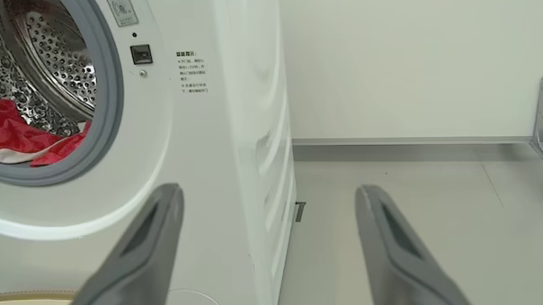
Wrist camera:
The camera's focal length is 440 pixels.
Between the surface at (96, 25) and the surface at (291, 82), the greater distance from the camera belongs to the surface at (291, 82).
The additional distance from the camera to the surface at (332, 153), beyond the surface at (447, 187), is 18 cm.
The distance from the camera to the surface at (347, 246) is 82 cm.
